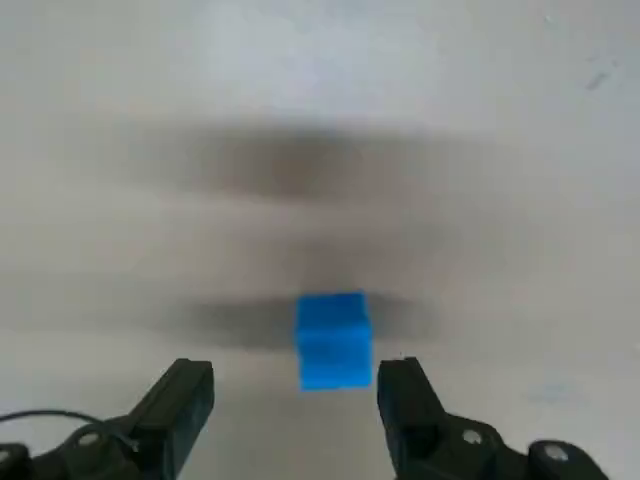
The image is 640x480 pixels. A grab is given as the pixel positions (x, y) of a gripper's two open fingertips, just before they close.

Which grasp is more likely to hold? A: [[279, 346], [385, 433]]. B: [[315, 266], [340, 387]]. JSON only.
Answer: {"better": "B", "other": "slips"}

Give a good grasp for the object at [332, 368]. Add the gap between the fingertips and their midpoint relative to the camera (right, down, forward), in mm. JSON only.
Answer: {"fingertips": [[280, 333], [384, 328]], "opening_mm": 57, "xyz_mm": [5, 47, 210]}

